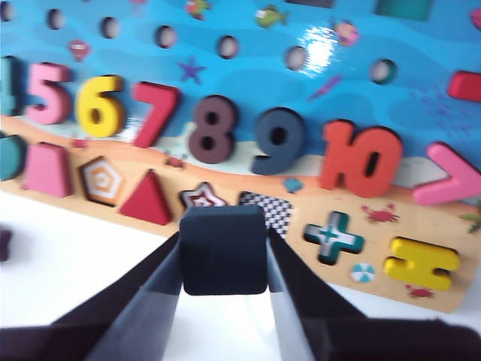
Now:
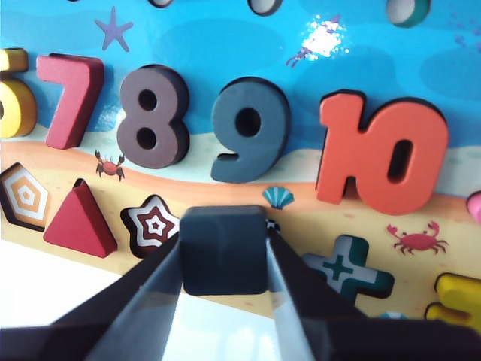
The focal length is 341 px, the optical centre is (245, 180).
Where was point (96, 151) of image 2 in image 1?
[166, 150]
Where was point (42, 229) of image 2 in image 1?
[113, 205]
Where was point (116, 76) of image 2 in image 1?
[187, 100]
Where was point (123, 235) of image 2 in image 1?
[177, 210]
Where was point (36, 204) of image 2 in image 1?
[109, 186]
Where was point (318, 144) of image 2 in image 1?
[321, 152]
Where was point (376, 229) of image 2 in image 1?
[354, 207]
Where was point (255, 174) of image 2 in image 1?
[280, 169]
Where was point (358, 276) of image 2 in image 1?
[341, 239]
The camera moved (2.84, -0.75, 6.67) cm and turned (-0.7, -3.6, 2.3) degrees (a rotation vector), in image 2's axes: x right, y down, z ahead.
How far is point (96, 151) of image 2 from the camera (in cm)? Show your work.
Match in image 1: (166, 150)
Lens distortion: small
Corrected for the turn = (166, 150) rotated by (0.7, 3.6, -2.3) degrees = (187, 149)
Disparity in x = 187 - 96 = 91 px
Pixels from centre = 187 - 245 = -58 px
Depth = (focal length * move right - pixels from centre * move ahead) / disparity = (341 * 2.84 - (-58) * 6.67) / 91 = (968.44 - (-386.86)) / 91 = 1355.3 / 91 = 14.9 cm
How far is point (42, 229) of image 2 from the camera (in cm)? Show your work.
Match in image 1: (113, 205)
Lens distortion: small
Corrected for the turn = (113, 205) rotated by (0.7, 3.6, -2.3) degrees = (138, 205)
Disparity in x = 138 - 42 = 96 px
Pixels from centre = 138 - 245 = -107 px
Depth = (focal length * move right - pixels from centre * move ahead) / disparity = (341 * 2.84 - (-107) * 6.67) / 96 = (968.44 - (-713.69)) / 96 = 1682.13 / 96 = 17.5 cm
